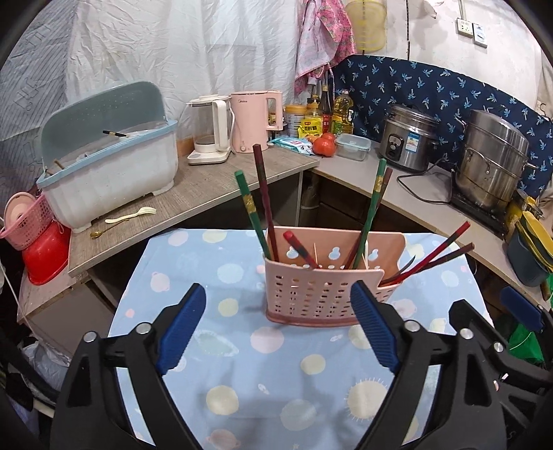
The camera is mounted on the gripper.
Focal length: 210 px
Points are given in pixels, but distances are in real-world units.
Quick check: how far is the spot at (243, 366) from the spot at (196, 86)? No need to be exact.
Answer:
85 centimeters
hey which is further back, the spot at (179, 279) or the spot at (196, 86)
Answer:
the spot at (196, 86)
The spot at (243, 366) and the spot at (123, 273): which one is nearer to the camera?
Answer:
the spot at (243, 366)
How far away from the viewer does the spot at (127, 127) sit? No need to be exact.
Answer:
49 centimeters
